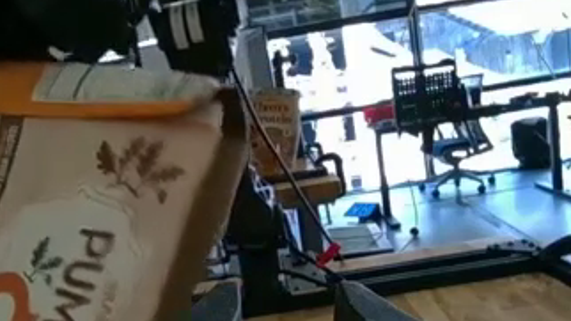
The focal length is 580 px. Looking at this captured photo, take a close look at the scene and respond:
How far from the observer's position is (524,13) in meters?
4.409

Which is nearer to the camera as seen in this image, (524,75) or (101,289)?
(101,289)

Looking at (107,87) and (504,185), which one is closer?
(107,87)

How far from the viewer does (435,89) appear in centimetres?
428.8

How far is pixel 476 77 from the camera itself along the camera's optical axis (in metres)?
4.425

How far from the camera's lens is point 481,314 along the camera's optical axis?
654 millimetres

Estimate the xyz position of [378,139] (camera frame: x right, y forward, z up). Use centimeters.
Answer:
(67.6, 434.9, 14.7)

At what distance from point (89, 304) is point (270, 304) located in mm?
547

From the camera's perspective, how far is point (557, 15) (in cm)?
438.6

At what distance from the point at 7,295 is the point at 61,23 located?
0.138 metres

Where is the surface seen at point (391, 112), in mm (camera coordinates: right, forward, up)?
(760, 4334, 339)

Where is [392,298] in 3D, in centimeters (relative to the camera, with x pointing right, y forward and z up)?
(13.8, 74.3, -17.9)

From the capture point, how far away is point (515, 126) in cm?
425.3

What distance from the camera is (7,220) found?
10.04 inches

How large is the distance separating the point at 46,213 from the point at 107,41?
10.0 cm

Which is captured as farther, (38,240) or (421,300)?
(421,300)

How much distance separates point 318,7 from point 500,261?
3848 millimetres

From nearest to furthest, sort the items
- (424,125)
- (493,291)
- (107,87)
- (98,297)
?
(98,297) < (107,87) < (493,291) < (424,125)

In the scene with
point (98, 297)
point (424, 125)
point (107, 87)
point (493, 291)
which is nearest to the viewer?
point (98, 297)

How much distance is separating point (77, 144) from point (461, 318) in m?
0.529

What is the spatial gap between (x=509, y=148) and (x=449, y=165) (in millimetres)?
438

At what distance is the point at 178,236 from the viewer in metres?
0.230

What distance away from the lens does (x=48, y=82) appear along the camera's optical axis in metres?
0.278
